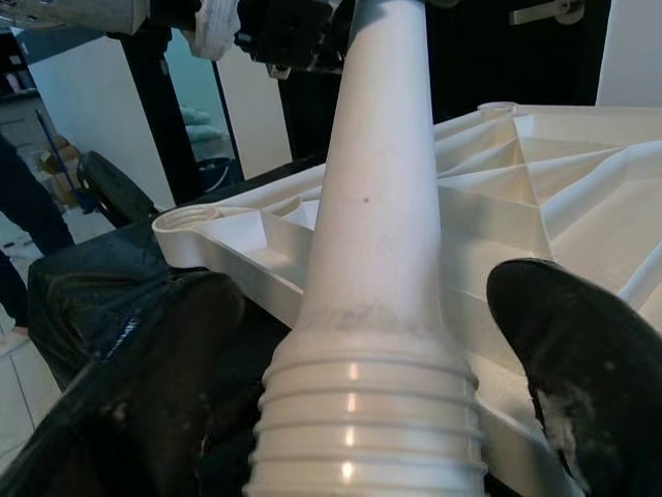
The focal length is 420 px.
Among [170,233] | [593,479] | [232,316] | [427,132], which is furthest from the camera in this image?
[170,233]

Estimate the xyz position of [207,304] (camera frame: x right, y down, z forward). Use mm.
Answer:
(-25, 12, 82)

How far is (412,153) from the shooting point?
0.409 ft

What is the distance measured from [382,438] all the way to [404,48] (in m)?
0.130

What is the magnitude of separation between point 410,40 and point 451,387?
0.124 meters

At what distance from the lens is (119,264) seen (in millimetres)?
337

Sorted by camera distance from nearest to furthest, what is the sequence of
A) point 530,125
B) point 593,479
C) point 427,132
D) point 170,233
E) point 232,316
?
point 593,479
point 232,316
point 427,132
point 170,233
point 530,125

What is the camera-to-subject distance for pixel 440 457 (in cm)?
7.0

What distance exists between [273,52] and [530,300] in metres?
0.138

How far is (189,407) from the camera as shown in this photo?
0.234 feet

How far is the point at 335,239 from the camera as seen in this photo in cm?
10.9

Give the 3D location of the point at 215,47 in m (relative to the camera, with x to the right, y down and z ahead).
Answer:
(-0.045, -0.075, 0.159)

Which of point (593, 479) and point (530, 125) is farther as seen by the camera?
point (530, 125)

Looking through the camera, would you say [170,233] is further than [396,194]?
Yes

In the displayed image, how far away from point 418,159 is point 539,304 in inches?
2.35

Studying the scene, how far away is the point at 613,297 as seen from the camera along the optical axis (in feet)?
0.224

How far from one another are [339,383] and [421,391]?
1.5 cm

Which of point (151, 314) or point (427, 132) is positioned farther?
point (427, 132)

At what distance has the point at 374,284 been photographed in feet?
0.307

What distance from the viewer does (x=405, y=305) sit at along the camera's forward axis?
9.0 cm

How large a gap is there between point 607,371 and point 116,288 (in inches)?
12.35

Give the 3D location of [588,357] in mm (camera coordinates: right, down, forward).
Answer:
(41, 18, 66)

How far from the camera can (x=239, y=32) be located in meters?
0.165
